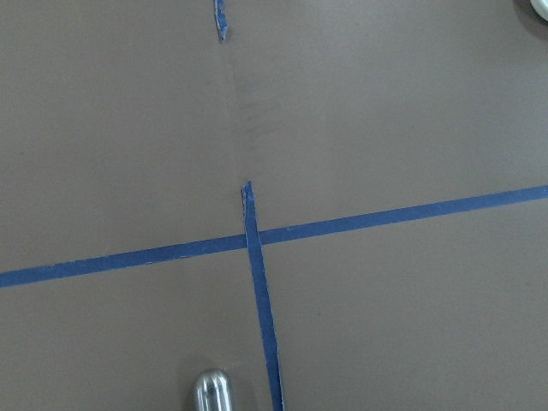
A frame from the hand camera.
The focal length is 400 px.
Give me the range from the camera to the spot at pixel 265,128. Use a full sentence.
Along the camera's viewing axis, the spot at pixel 265,128 is 11.4in out.
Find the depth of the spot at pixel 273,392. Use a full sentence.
The estimated depth of the spot at pixel 273,392 from the camera is 10.6in.
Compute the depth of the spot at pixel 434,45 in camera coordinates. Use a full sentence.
In this image, the depth of the spot at pixel 434,45 is roughly 12.4in.
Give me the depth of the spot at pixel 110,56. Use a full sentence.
The range from the camera to the spot at pixel 110,56 is 11.0in.
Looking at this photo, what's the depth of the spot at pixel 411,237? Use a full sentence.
The distance between the lens and the spot at pixel 411,237 is 11.6in.
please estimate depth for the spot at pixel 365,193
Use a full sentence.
Seen from the camera, the spot at pixel 365,193 lies at a depth of 11.6in.
